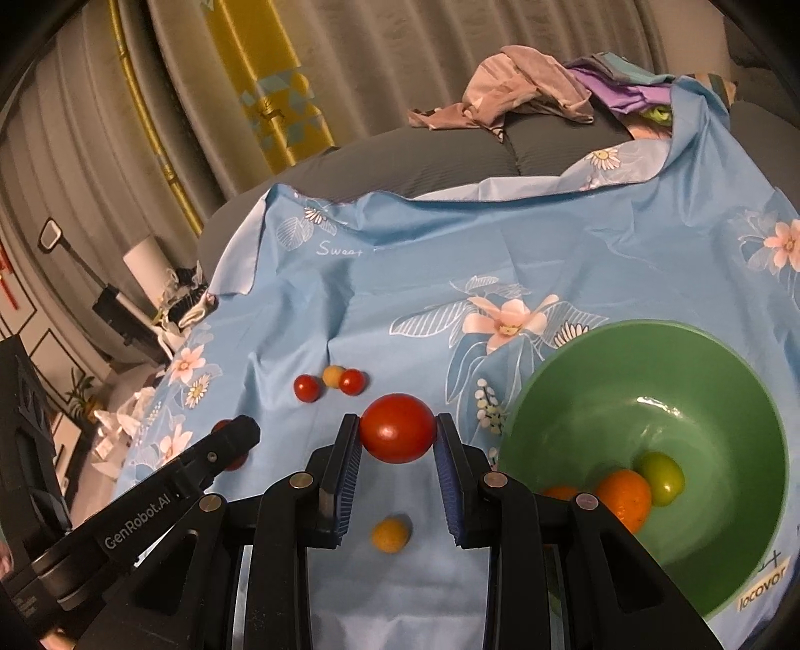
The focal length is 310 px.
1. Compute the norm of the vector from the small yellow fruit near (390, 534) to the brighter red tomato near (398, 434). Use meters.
0.131 meters.
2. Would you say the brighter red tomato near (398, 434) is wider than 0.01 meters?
Yes.
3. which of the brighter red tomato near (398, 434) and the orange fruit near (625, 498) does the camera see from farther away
The orange fruit.
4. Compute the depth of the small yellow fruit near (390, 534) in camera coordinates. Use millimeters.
186 millimeters.
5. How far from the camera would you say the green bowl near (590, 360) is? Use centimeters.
18.9 centimeters.
